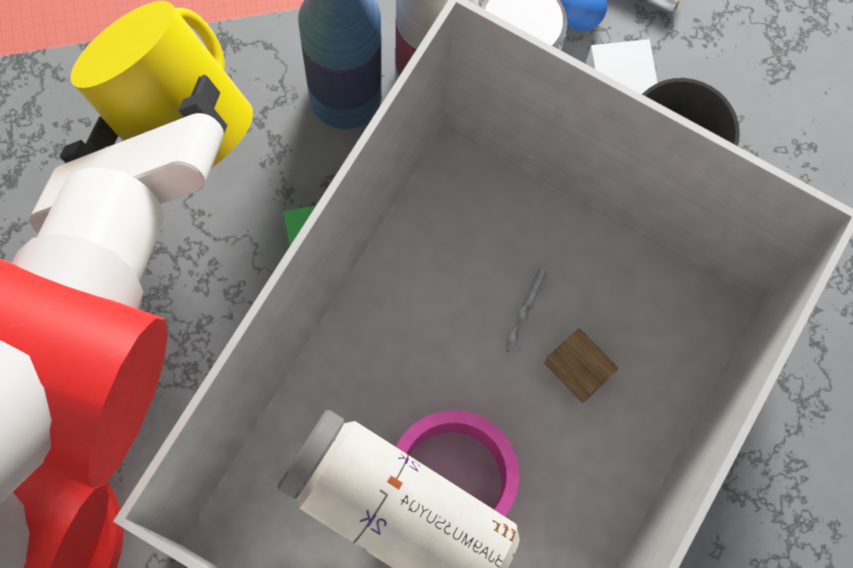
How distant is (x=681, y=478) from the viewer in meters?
0.926

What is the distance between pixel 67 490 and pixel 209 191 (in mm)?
289

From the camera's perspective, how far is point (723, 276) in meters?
1.041

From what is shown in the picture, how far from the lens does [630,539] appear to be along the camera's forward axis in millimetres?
996

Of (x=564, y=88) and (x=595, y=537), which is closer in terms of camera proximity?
(x=564, y=88)

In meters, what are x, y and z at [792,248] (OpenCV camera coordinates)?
(0.257, -0.025, 0.928)

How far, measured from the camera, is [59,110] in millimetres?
1076

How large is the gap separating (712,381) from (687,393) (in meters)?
0.022

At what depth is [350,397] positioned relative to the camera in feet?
3.339

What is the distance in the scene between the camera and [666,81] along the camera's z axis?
975mm

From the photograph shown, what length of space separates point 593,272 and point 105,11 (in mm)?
1312

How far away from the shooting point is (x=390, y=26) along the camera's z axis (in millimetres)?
1104

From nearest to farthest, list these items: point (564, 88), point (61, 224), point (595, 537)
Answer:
point (61, 224)
point (564, 88)
point (595, 537)

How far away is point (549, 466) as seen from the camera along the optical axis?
1.008 m

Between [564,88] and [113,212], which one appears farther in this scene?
[564,88]

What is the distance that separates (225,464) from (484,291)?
242mm

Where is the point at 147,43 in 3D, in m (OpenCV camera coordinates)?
(-0.185, -0.159, 0.873)
